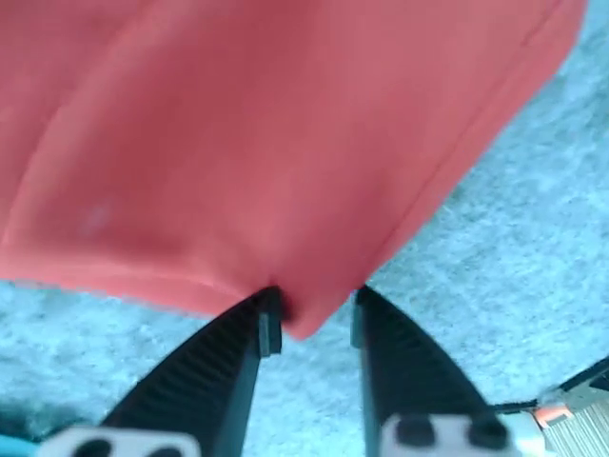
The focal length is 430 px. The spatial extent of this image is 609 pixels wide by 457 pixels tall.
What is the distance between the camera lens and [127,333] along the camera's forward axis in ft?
0.46

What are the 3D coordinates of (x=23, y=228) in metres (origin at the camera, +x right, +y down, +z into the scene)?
(-0.068, 0.000, 0.104)

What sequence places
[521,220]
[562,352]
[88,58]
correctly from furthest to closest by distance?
1. [562,352]
2. [521,220]
3. [88,58]

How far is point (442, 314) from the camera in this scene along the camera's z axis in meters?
0.17

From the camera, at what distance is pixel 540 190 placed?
13.1 centimetres

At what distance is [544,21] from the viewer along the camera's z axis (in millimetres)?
96

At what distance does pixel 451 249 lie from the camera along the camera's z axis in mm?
142

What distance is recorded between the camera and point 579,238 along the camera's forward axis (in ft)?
0.49

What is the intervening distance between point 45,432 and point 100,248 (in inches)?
4.01

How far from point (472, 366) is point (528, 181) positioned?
0.10m

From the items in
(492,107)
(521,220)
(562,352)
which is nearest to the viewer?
(492,107)

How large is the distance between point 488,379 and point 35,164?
0.678 feet

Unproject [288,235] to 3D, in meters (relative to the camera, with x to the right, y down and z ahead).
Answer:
(-0.004, 0.002, 0.125)

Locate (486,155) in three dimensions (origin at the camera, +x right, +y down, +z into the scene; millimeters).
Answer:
(51, -20, 119)

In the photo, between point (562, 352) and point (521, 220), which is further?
point (562, 352)

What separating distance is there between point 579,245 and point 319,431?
0.474ft

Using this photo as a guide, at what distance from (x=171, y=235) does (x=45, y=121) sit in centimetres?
4.0

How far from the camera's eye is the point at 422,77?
10.1 cm

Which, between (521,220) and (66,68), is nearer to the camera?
(66,68)

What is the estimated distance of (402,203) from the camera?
12.4 cm

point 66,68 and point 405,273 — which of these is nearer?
point 66,68

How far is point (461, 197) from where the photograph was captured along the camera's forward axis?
12.7 centimetres
